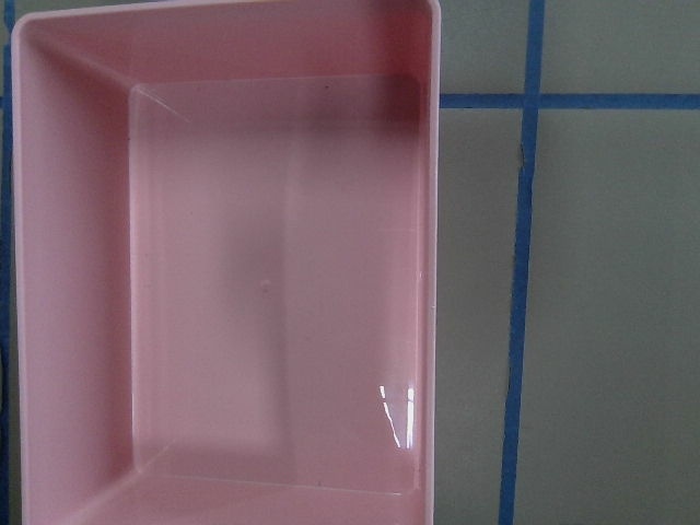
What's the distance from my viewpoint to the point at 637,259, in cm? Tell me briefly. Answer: Close to 34.3 centimeters.
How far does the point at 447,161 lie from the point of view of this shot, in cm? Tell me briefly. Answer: I'd say 35.7 centimeters.
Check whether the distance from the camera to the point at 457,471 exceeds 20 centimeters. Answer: yep
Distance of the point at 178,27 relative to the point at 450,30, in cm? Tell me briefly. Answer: Roughly 18.1 centimeters.
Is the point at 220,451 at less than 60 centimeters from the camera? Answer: yep
